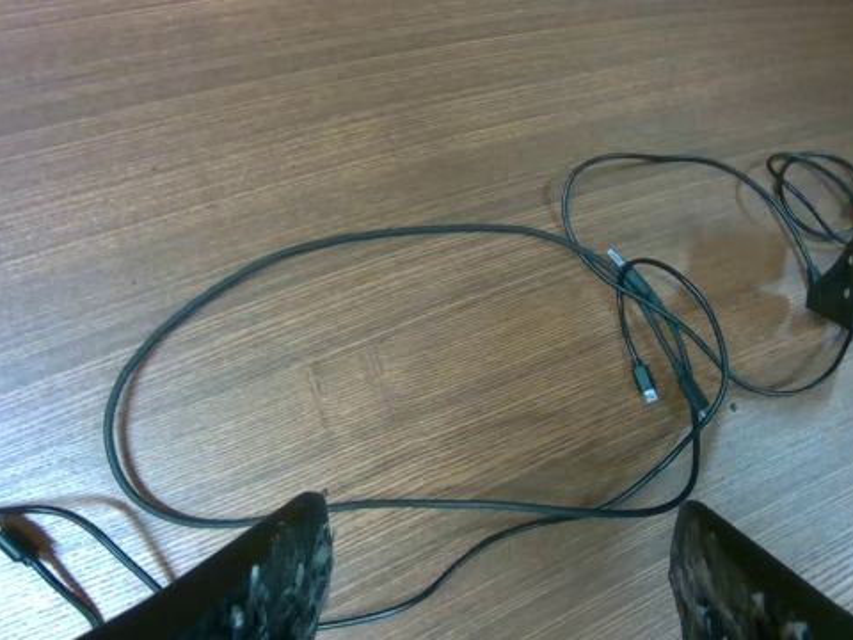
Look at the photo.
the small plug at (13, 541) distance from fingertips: 29.3 cm
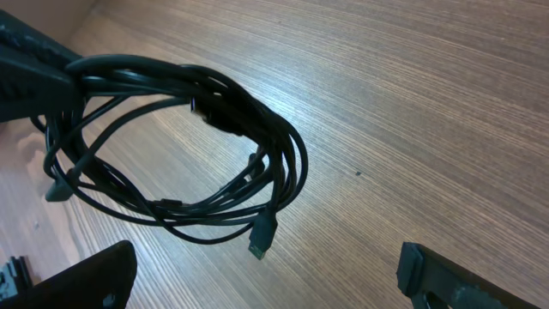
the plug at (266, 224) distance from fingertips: 7.0 cm
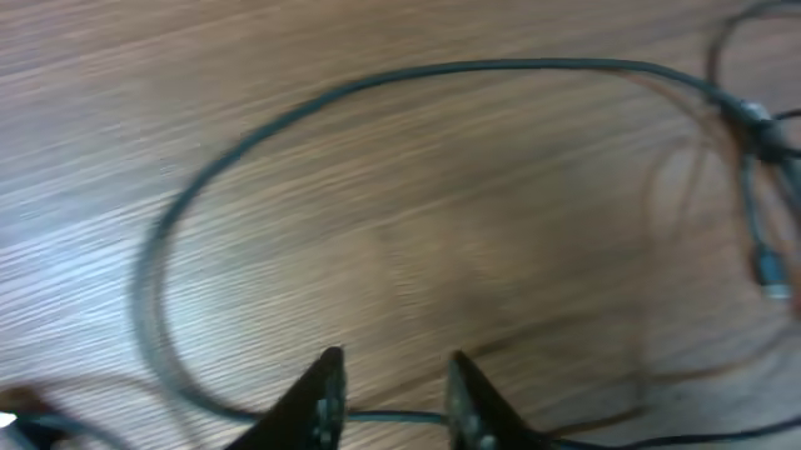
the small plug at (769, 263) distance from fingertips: 22.8 cm
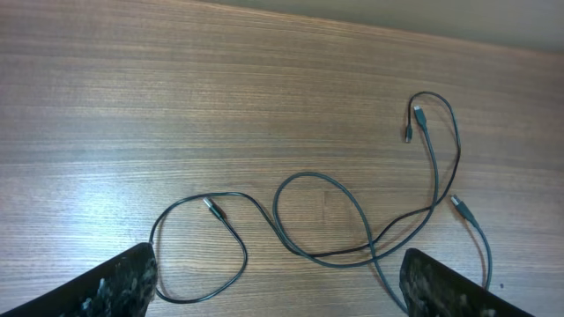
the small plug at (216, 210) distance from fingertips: 25.1 cm
